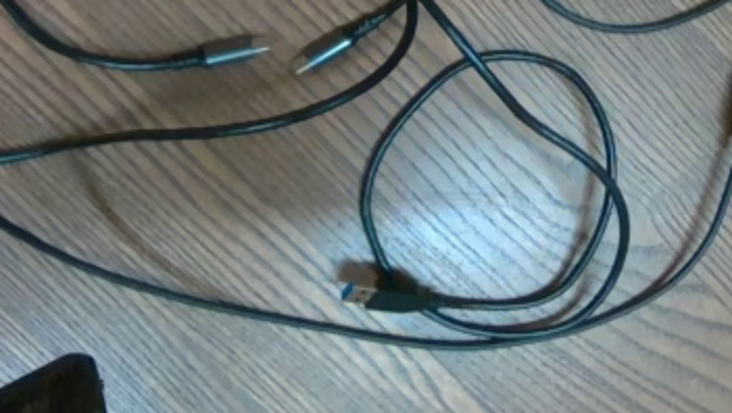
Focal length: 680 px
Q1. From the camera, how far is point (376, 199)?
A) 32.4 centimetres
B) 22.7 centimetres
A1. A) 32.4 centimetres

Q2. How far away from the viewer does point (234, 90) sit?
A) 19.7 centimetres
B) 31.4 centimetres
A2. B) 31.4 centimetres

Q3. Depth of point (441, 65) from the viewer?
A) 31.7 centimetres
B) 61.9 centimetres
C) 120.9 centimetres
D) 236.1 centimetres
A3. A) 31.7 centimetres

